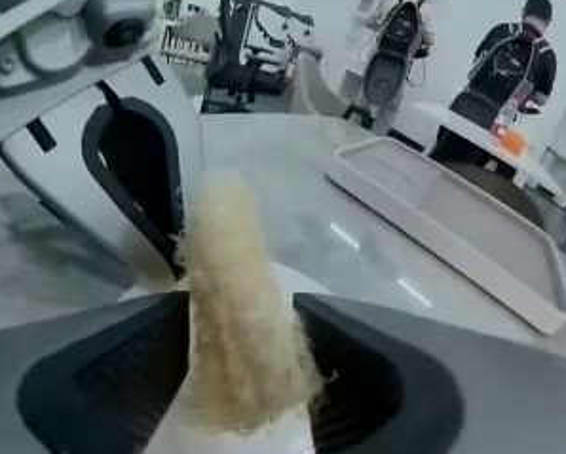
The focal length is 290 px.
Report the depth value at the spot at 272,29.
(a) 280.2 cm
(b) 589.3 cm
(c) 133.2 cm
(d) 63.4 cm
a

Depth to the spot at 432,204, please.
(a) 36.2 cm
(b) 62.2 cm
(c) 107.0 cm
a

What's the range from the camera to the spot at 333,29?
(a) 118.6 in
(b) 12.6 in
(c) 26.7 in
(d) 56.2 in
a

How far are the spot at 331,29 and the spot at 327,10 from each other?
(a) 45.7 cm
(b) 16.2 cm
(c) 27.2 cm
c

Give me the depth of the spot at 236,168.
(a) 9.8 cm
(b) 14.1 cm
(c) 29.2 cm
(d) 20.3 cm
c

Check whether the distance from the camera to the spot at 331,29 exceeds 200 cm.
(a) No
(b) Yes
b

